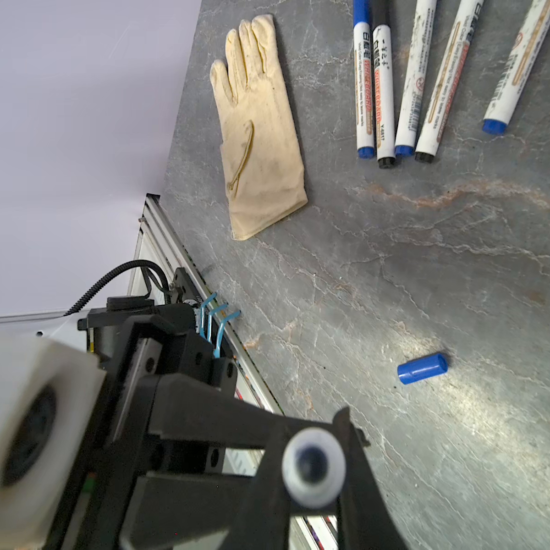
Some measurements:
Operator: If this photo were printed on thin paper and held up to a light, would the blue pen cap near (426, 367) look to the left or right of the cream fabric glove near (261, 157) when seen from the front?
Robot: Right
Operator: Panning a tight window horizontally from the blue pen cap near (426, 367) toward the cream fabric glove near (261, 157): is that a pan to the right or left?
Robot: Left
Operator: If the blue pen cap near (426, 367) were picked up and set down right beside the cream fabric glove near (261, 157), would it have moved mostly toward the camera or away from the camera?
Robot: Away from the camera
